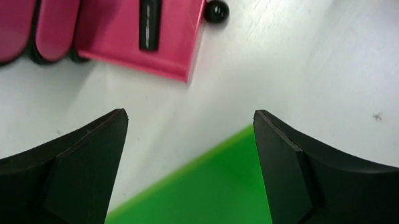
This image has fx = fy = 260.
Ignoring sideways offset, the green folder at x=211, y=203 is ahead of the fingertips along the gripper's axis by 1.5 centimetres.
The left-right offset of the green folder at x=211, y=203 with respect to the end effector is 2.1 centimetres right.
